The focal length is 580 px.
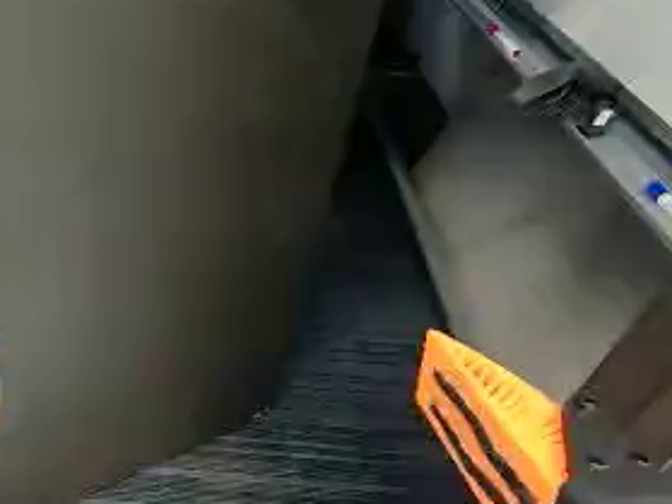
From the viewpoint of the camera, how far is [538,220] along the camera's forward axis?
4.414 ft

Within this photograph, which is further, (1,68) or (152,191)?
(152,191)

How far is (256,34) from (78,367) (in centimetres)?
50.0

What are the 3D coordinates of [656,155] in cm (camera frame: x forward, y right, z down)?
(88.2, 41.3, -13.2)

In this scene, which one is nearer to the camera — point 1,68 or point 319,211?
point 1,68

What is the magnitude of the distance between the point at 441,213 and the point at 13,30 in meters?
1.38

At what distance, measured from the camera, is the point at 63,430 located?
2.690 ft

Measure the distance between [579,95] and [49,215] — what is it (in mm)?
795

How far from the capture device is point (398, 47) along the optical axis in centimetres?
258.2

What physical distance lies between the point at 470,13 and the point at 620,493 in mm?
1276

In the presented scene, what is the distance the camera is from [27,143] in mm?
494

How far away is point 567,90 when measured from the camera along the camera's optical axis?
961 millimetres

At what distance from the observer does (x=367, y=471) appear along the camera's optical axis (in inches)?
46.90

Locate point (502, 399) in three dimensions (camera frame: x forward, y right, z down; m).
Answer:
(0.159, 0.039, 0.036)

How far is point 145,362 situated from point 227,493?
1.215 feet

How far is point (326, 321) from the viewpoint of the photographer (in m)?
1.43

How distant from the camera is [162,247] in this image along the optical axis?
0.70m

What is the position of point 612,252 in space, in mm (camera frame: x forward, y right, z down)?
(1139, 461, -5)

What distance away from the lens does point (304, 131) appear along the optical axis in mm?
730

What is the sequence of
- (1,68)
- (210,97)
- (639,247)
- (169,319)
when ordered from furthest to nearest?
(639,247) → (169,319) → (210,97) → (1,68)

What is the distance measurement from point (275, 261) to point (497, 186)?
78.6 centimetres

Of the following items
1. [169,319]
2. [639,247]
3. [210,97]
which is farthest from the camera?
[639,247]

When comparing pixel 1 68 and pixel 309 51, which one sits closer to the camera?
pixel 1 68
